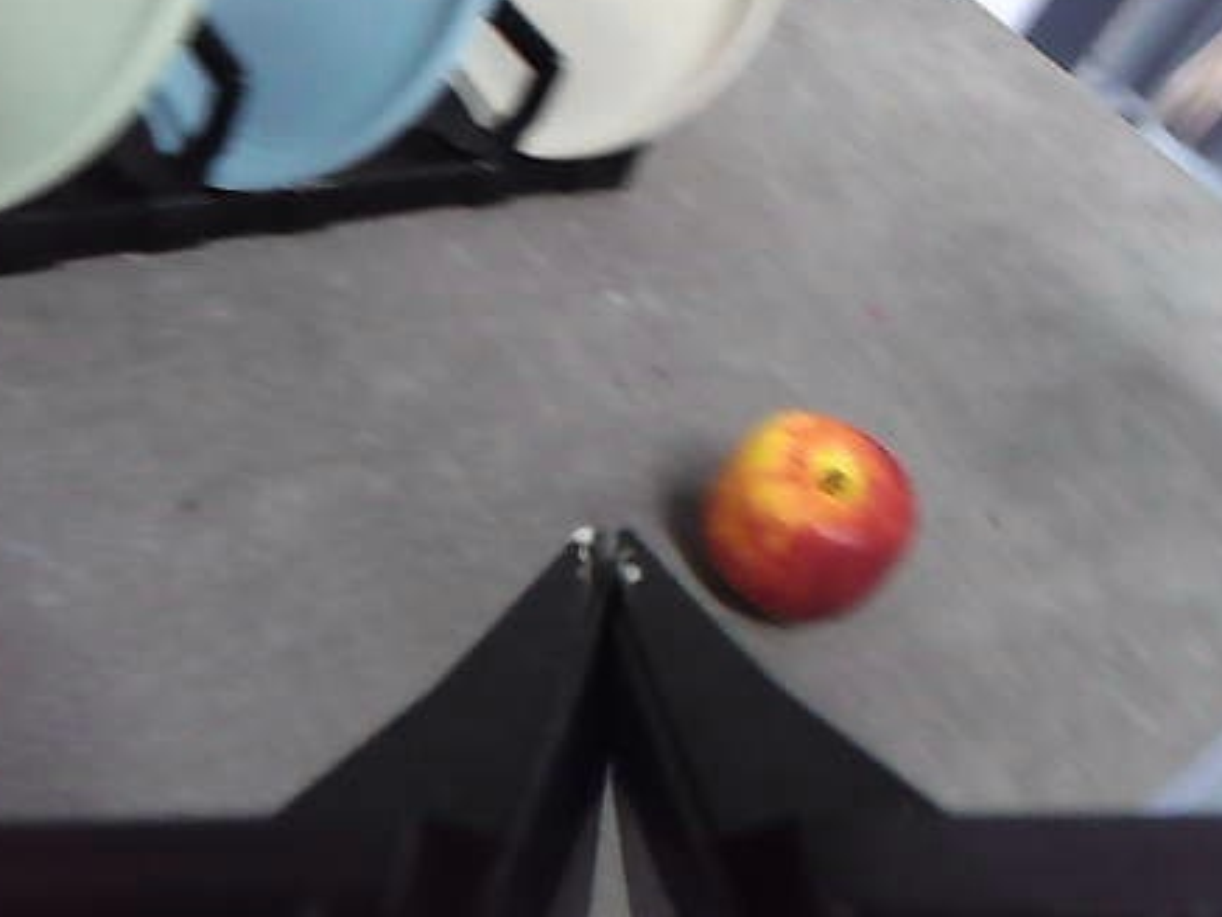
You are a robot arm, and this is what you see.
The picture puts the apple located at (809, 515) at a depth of 0.445 m.
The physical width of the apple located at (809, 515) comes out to 0.070 m.
